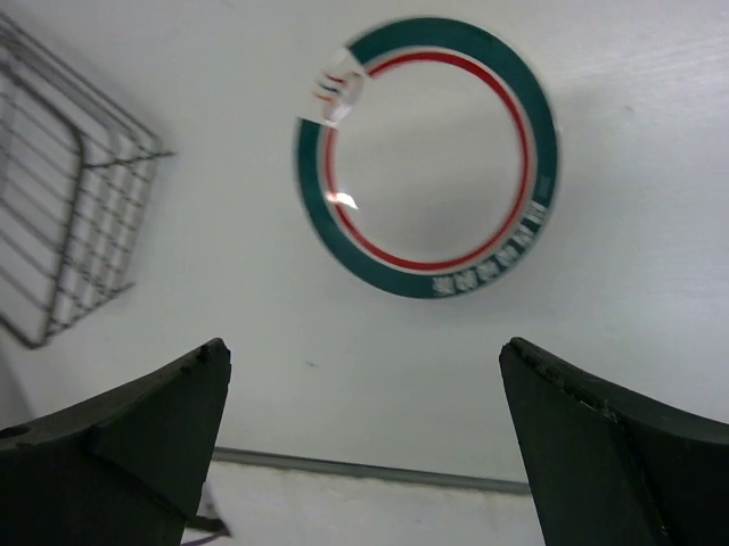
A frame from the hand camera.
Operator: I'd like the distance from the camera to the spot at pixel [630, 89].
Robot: 270 millimeters
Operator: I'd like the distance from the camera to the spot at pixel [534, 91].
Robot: 289 millimeters
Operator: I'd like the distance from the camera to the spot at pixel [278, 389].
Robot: 472 millimeters
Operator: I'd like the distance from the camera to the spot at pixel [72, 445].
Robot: 69 millimeters
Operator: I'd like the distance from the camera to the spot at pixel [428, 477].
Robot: 431 millimeters
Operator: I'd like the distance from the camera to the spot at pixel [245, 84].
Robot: 372 millimeters
